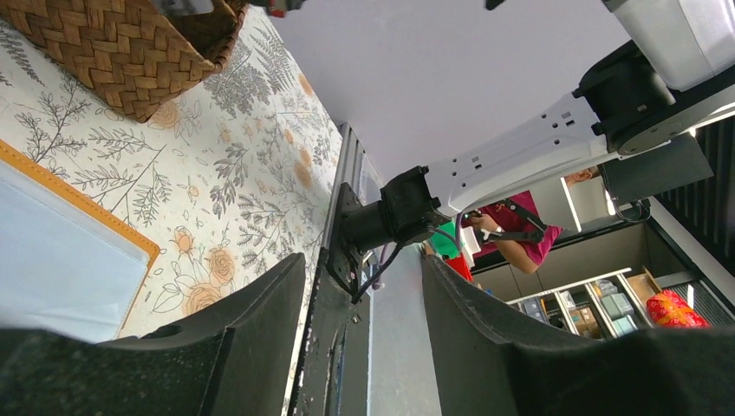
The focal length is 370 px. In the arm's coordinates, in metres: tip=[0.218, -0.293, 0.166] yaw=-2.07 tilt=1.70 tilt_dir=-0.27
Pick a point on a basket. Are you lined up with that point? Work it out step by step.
Basket: pixel (139, 54)
Where the gripper would land if it went straight down: (104, 368)
Offset right in the picture ≈ -0.112 m, after correcting for the viewing angle (in raw pixels, the point is right of the landing spot)
Offset up in the picture ≈ 0.135 m
Picture right, in the arm's axes = (cos(yaw), sin(yaw)) = (cos(-2.07), sin(-2.07)) = (-0.479, -0.878)
Picture up, in the arm's axes = (-sin(yaw), cos(yaw)) = (0.878, -0.479)
Move = offset right × picture right + offset up × picture up = -0.112 × (-0.479, -0.878) + 0.135 × (0.878, -0.479) = (0.172, 0.034) m
New position = tip + move = (0.218, -0.293) + (0.172, 0.034) = (0.390, -0.259) m
Distance to move = √(0.172² + 0.034²) = 0.175 m
Lined up (within 0.02 m)? 0.175 ≥ 0.02, so no
